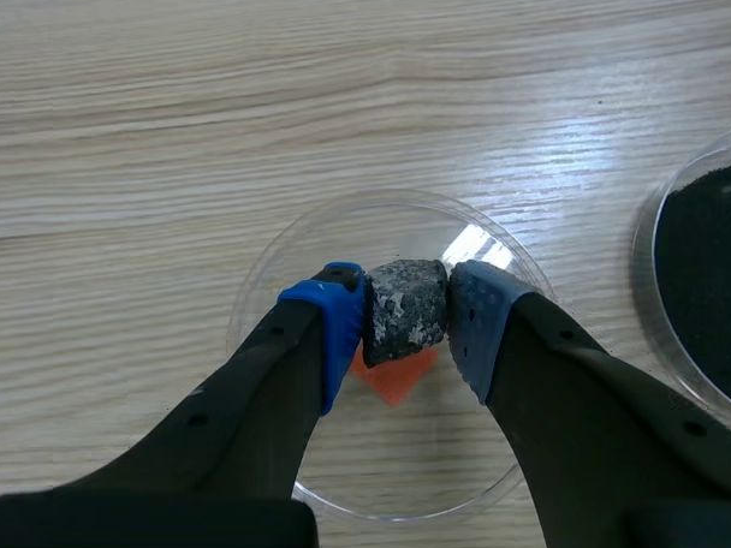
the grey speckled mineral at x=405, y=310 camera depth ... 13.7 cm
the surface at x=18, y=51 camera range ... 16.6 cm
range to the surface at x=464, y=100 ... 15.3 cm
